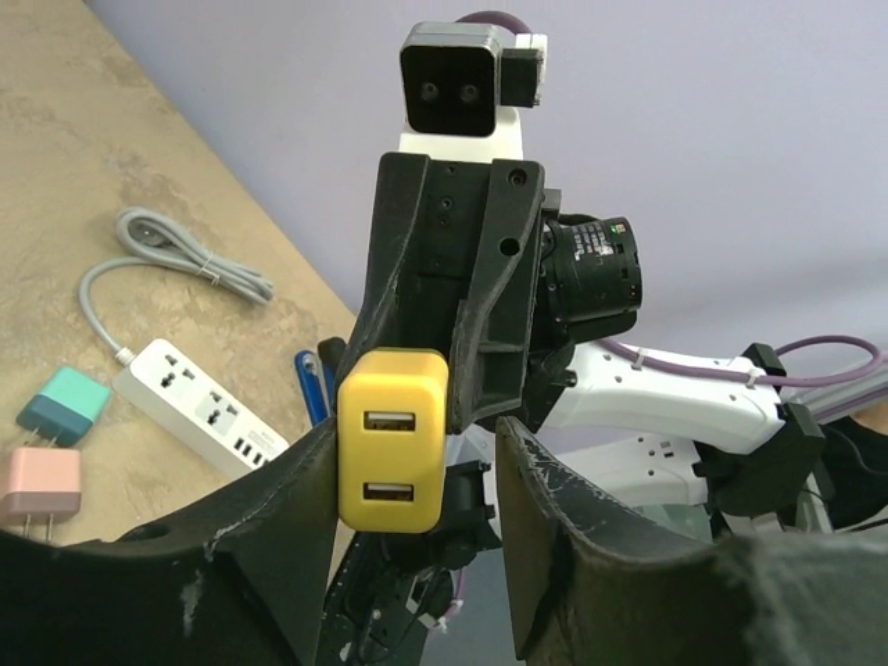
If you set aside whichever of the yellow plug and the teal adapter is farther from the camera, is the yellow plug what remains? Yes.
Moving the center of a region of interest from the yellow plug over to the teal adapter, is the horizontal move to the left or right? Left.
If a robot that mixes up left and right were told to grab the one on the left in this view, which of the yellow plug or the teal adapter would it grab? The yellow plug.
